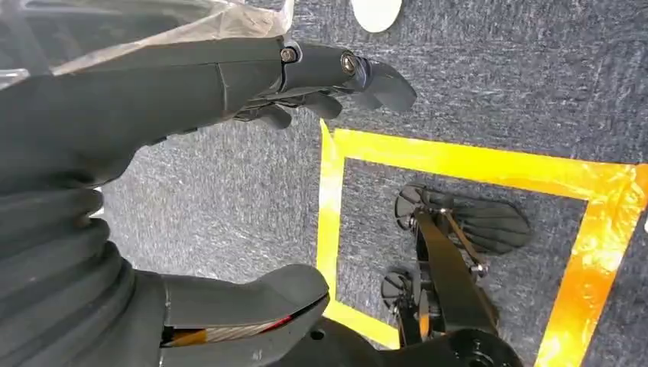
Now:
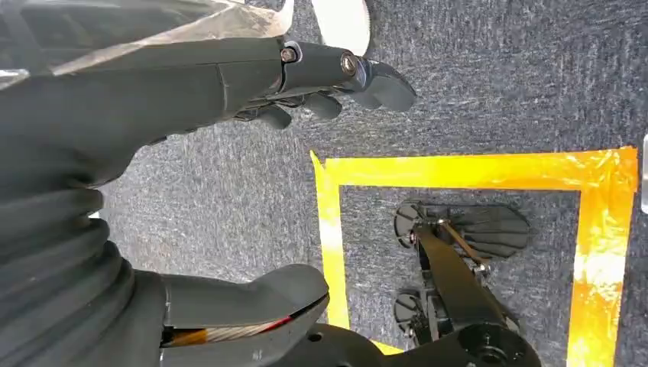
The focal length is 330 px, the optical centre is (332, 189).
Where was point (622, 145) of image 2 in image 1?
[641, 162]
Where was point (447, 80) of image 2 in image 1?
[475, 66]
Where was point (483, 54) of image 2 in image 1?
[518, 44]
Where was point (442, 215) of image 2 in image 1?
[445, 205]
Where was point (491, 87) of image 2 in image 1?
[520, 81]
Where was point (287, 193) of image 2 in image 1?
[291, 156]
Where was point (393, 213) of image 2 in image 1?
[395, 194]
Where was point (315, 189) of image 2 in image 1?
[320, 157]
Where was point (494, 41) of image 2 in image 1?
[533, 31]
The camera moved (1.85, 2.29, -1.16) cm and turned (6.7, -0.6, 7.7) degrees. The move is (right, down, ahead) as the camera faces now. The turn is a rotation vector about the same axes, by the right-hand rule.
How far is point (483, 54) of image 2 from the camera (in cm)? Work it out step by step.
Match in image 1: (518, 44)
Lens distortion: small
Without the rotation = (518, 44) rotated by (-6.7, 0.6, -7.7) degrees = (496, 65)
Parallax in x = 496 - 483 = 13 px
Pixels from centre = 496 - 332 = 164 px
Depth = (focal length * move right - pixels from centre * move ahead) / parallax = (330 * 1.85 - 164 * (-1.16)) / 13 = (610.5 - (-190.24)) / 13 = 800.74 / 13 = 61.6 cm
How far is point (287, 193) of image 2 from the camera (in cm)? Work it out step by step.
Match in image 1: (291, 156)
Lens distortion: small
Without the rotation = (291, 156) rotated by (-6.7, 0.6, -7.7) degrees = (293, 200)
Parallax in y = 200 - 193 = 7 px, too small to triangulate
Depth: about 95.6 cm
